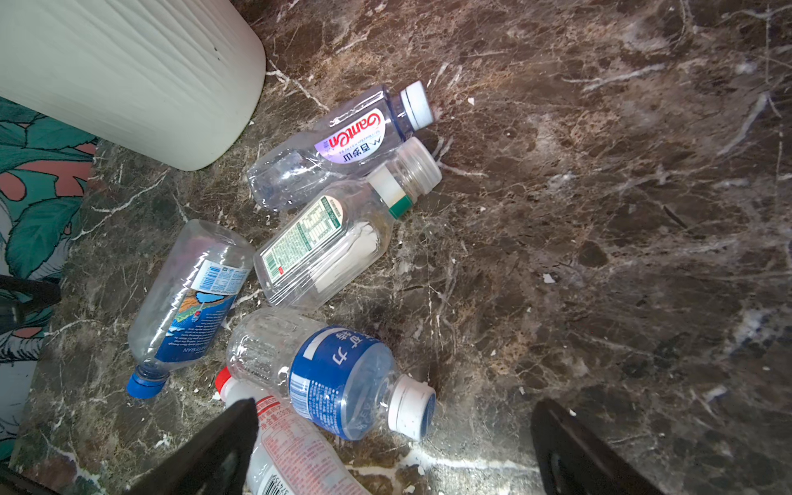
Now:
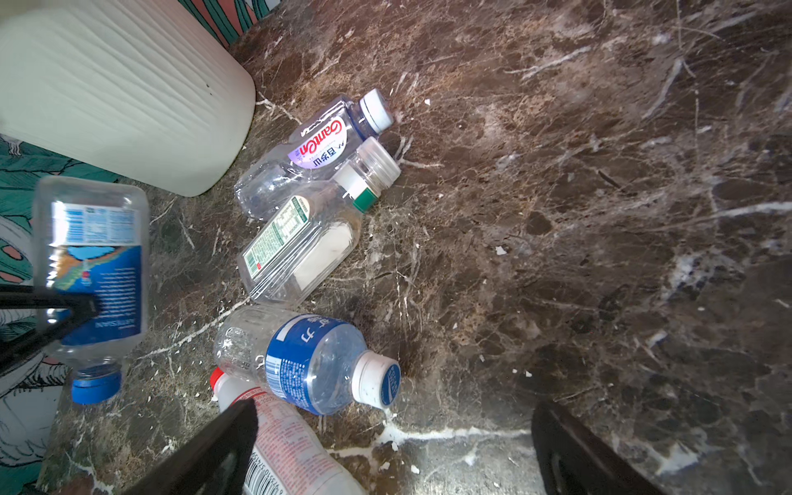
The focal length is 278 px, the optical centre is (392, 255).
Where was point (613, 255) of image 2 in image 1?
[674, 299]
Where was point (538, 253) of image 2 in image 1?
[590, 287]
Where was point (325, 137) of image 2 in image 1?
[360, 131]
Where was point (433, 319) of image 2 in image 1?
[469, 343]
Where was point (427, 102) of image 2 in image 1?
[471, 101]
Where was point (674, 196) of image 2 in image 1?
[747, 246]
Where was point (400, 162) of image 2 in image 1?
[438, 166]
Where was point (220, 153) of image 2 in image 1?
[225, 127]
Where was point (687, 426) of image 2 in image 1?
[740, 486]
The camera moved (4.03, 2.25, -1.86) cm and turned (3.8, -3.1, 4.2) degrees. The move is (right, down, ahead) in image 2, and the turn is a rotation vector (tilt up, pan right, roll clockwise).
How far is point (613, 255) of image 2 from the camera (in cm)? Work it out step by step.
In image 1: (674, 299)
Lens distortion: small
Without the rotation = (674, 299) rotated by (-3.8, 3.1, -4.2) degrees = (713, 298)
Parallax in x = 713 − 613 = 100 px
Pixels from centre = 713 − 392 = 321 px
Depth = (focal length × move right − pixels from centre × move ahead) / parallax = (278 × 4.03 − 321 × (-1.86)) / 100 = (1120.34 − (-597.06)) / 100 = 1717.4 / 100 = 17.2 cm
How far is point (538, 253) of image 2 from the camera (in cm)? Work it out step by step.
In image 1: (590, 287)
Lens distortion: small
Without the rotation = (590, 287) rotated by (-3.8, 3.1, -4.2) degrees = (618, 292)
Parallax in x = 618 − 538 = 80 px
Pixels from centre = 618 − 392 = 226 px
Depth = (focal length × move right − pixels from centre × move ahead) / parallax = (278 × 4.03 − 226 × (-1.86)) / 80 = (1120.34 − (-420.36)) / 80 = 1540.7 / 80 = 19.3 cm
